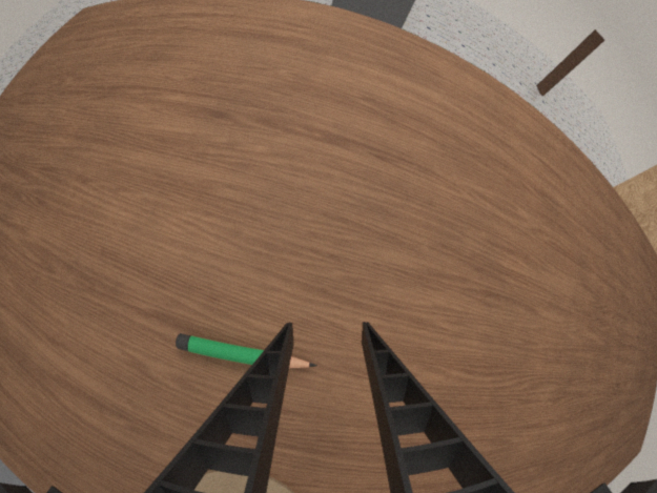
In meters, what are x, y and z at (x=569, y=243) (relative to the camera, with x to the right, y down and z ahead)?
(0.306, -0.007, 0.242)

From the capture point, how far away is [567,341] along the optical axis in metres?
0.206

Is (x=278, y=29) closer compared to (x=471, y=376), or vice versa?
(x=471, y=376)

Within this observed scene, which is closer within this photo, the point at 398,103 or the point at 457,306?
the point at 457,306

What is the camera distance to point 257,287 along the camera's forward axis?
0.531ft

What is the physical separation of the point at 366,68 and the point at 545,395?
39.3 cm

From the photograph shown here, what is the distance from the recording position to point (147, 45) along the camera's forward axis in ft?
0.653

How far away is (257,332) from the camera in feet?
0.507

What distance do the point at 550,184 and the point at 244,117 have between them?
36.6cm

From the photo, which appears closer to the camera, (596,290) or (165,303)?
(165,303)

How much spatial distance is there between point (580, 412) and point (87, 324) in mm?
537

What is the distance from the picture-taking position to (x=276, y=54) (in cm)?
22.0

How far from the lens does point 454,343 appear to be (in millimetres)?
178

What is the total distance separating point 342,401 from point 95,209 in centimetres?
22.9

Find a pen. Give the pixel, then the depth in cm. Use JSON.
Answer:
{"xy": [227, 351], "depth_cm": 13.9}

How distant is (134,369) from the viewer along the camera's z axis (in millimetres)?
130

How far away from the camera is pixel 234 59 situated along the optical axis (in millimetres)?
209

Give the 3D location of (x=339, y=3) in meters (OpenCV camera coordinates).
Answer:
(0.064, -1.341, 1.044)
